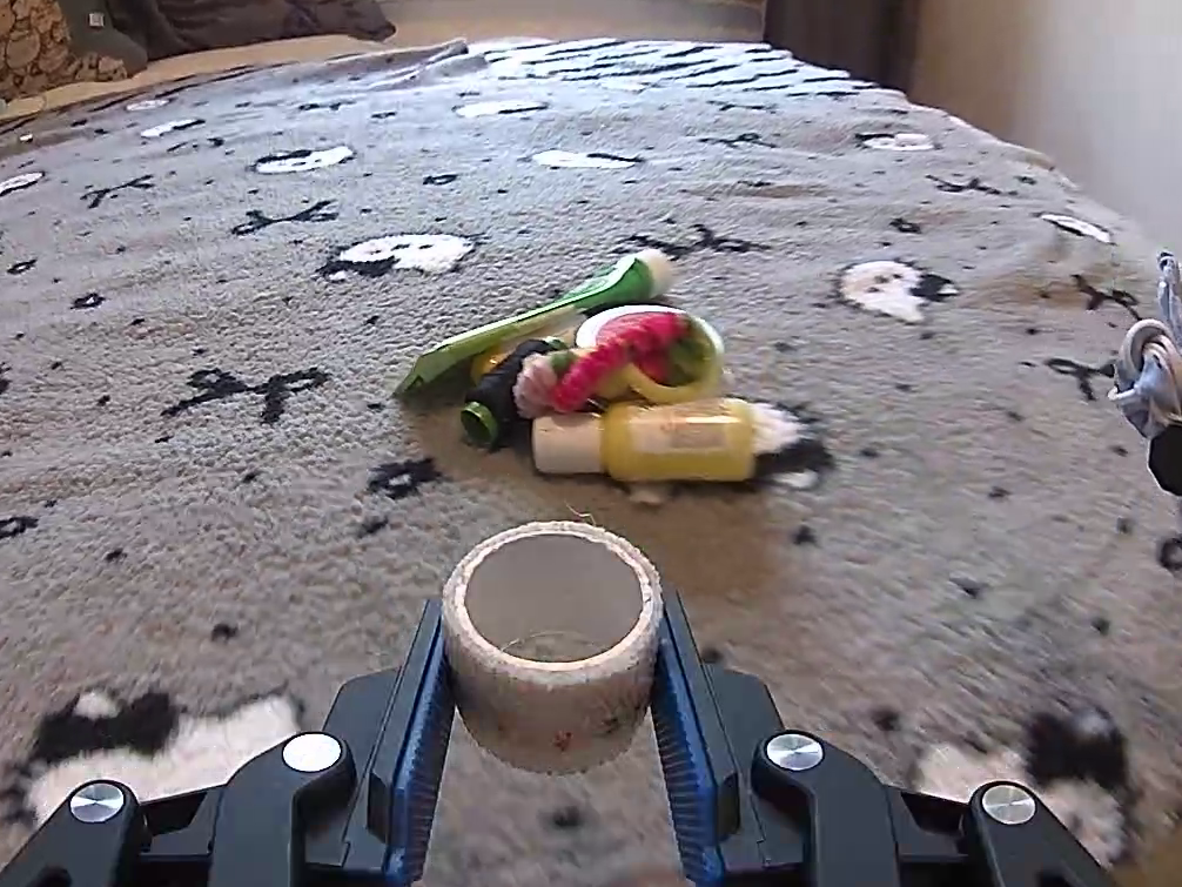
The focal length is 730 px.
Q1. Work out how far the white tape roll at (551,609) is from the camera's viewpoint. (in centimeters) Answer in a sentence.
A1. The depth of the white tape roll at (551,609) is 11.7 centimeters.

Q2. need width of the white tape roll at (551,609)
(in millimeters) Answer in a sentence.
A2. The width across the white tape roll at (551,609) works out to 29 millimeters.

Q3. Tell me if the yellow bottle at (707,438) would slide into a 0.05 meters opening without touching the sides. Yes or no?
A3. yes

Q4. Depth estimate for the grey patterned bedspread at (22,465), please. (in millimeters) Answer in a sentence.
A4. The distance from the camera to the grey patterned bedspread at (22,465) is 276 millimeters.

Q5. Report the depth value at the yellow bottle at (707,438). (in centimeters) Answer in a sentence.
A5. The distance from the camera to the yellow bottle at (707,438) is 25.7 centimeters.

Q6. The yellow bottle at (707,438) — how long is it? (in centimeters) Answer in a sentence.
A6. Tip to tip, the yellow bottle at (707,438) measures about 8.1 centimeters.

